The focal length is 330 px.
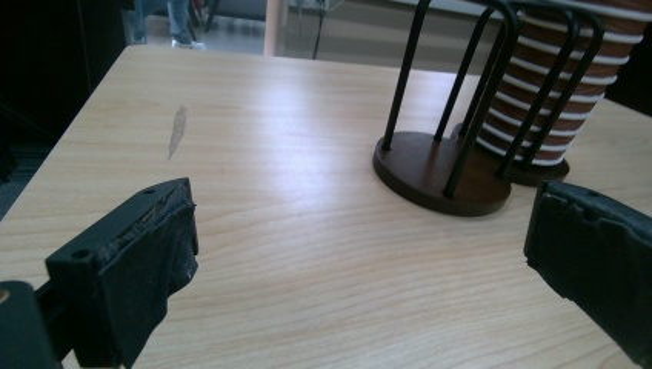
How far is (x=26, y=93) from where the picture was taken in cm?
101.8

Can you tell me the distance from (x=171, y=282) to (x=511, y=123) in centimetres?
28.0

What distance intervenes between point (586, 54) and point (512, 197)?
0.360 feet

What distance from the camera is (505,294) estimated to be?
0.178m

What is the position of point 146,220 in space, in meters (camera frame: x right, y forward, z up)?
(-0.037, 0.068, -0.007)

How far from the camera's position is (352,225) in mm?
205

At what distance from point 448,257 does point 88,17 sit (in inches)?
51.85

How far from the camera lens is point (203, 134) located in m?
0.266

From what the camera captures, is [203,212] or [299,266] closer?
[299,266]

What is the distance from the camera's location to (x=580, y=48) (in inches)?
8.98

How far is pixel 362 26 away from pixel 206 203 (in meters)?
1.561

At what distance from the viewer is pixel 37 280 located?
13.9 centimetres

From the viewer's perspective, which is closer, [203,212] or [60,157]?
[203,212]

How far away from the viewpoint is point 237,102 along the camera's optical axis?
13.00 inches

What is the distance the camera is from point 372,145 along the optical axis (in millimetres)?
300

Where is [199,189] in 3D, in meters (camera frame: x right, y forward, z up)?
(-0.079, 0.209, -0.003)

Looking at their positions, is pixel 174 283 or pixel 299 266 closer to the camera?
pixel 174 283

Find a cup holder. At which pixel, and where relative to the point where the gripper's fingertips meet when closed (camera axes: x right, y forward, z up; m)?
(439,165), offset (0.080, 0.151, 0.023)
